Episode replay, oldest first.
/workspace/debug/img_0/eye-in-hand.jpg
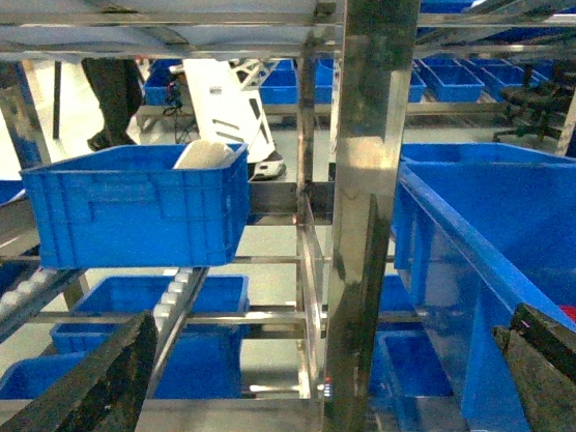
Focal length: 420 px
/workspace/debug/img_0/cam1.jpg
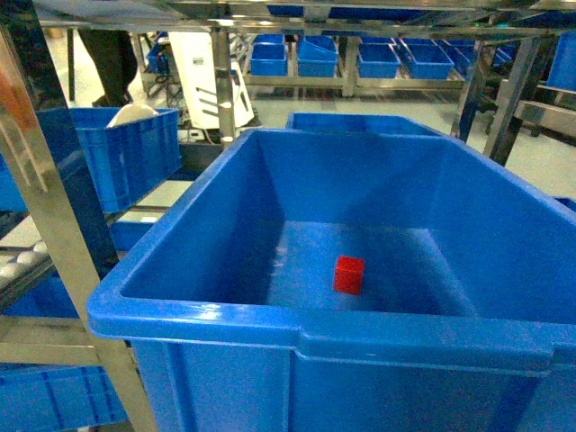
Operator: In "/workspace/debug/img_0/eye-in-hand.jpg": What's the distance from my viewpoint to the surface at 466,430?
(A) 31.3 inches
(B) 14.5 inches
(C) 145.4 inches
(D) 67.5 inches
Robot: (B) 14.5 inches
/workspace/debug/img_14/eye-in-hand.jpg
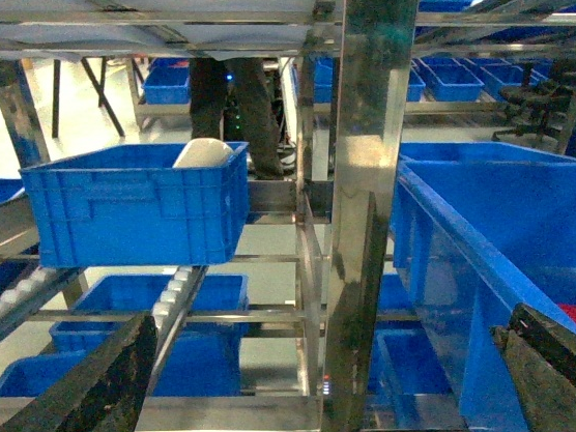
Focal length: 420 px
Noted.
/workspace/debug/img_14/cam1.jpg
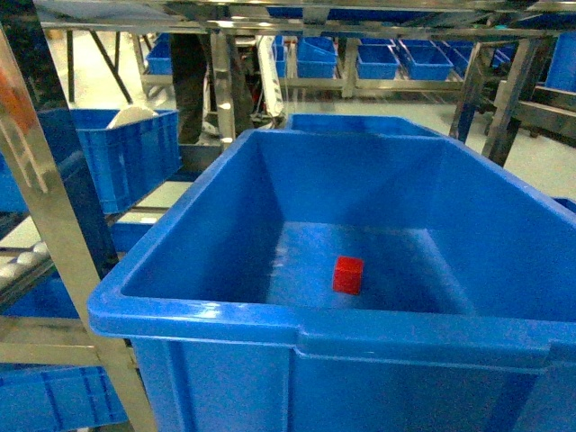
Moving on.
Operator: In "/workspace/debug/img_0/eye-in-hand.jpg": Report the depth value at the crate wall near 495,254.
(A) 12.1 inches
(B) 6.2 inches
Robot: (A) 12.1 inches
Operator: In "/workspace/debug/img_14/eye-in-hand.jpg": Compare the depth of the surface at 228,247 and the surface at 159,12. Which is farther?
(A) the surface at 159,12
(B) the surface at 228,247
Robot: (B) the surface at 228,247
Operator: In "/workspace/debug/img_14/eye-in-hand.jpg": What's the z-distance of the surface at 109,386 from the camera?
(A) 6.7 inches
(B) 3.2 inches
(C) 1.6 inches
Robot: (B) 3.2 inches
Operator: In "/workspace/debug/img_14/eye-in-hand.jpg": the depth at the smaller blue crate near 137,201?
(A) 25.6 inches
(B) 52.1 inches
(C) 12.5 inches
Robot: (A) 25.6 inches
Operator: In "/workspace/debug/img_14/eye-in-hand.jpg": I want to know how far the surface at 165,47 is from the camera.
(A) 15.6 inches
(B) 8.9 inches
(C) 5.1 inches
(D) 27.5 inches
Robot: (D) 27.5 inches
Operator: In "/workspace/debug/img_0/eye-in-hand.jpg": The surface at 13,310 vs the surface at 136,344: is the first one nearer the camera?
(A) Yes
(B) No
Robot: (B) No
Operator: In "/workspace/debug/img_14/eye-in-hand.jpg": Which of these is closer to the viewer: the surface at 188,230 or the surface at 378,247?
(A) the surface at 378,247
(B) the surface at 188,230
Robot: (A) the surface at 378,247
